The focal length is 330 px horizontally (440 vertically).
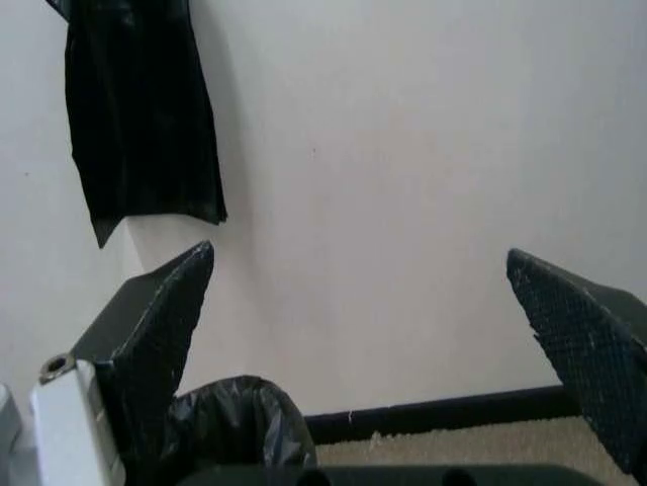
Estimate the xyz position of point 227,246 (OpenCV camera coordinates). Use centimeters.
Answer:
(-15.9, 0.5, 56.8)

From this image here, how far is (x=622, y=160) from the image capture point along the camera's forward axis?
0.464 m

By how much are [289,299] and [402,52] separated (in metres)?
0.346

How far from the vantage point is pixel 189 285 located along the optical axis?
4.02 inches

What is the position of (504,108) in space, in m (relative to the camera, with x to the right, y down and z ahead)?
(0.263, -0.142, 0.461)

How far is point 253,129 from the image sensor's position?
19.88 inches

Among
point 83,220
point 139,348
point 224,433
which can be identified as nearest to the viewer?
point 139,348

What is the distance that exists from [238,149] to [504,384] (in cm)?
55.8

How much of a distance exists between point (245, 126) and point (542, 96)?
42.9cm

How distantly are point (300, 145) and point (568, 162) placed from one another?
39.5 centimetres

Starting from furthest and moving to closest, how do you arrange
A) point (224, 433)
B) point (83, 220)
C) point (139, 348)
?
point (83, 220), point (224, 433), point (139, 348)

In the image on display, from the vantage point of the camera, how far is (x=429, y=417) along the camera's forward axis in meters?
0.616

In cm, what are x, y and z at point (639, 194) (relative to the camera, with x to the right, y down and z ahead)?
(46.9, -5.2, 47.4)

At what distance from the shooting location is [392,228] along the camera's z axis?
0.527m

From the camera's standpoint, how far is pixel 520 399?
58.6 cm

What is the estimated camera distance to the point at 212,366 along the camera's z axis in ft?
2.076

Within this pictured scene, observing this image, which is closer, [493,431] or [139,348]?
[139,348]

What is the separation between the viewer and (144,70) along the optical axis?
43.2 cm

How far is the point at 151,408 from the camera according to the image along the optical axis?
81mm

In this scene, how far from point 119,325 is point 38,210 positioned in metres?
0.666

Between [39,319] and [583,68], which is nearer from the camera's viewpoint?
[583,68]

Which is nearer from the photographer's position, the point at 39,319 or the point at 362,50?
the point at 362,50

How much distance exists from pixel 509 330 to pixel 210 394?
485 mm
